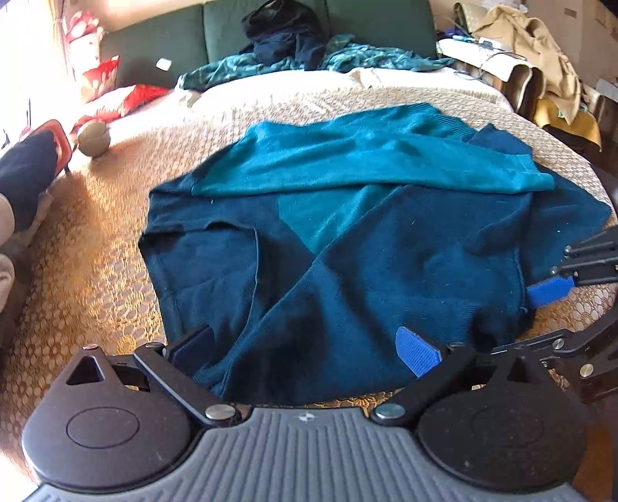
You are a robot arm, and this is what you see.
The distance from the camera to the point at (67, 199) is 39 cm.
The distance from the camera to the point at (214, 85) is 106 cm.
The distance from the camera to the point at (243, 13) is 101 cm.
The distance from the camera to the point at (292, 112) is 49 cm.
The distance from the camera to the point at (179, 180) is 32 cm.
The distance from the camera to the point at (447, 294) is 18 cm.
